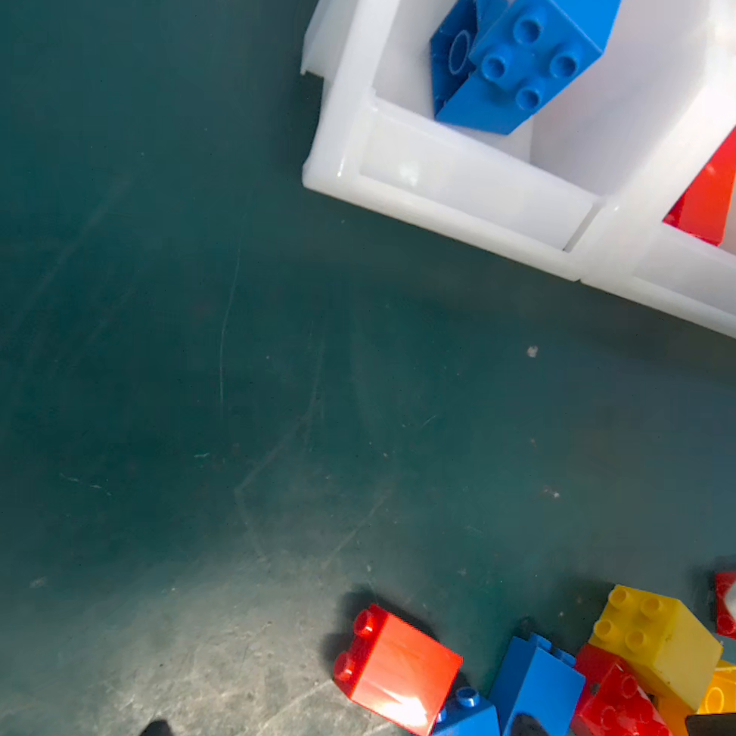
> If the photo were rotated 90 degrees counterclockwise, would the yellow brick at (x=649, y=628) appear above or below the blue brick at (x=533, y=20)?
1. below
2. above
2. above
> If the blue brick at (x=533, y=20) were pushed sideways toward the image's nearest edge, would it go right or left?
1. right
2. left
1. right
> To retreat from the yellow brick at (x=649, y=628), should a gripper at the image's centre head right or left in the picture?
1. left
2. right
1. left
